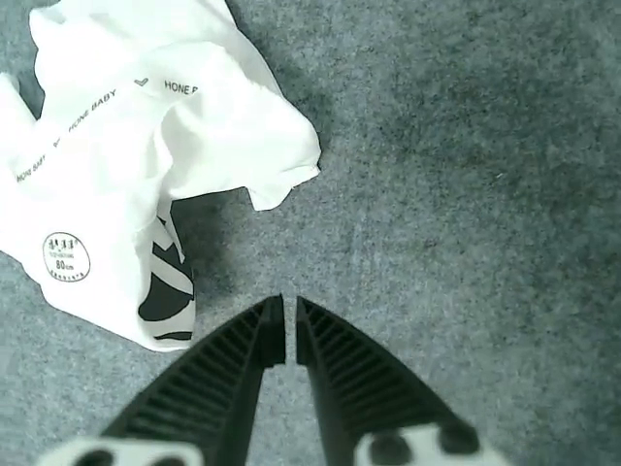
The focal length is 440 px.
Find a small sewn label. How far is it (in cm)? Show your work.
Position in the image: (65, 256)
Edge pixels: (66, 233), (66, 282)
Apparent size = 282 - 233 = 49 px
True size ≈ 2.1 cm
Distance from the camera = focal length · true size / apparent size = 440 · 2.1 / 49 = 18.9 cm
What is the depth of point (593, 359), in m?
0.235
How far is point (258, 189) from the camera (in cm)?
22.8
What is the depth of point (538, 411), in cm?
24.2
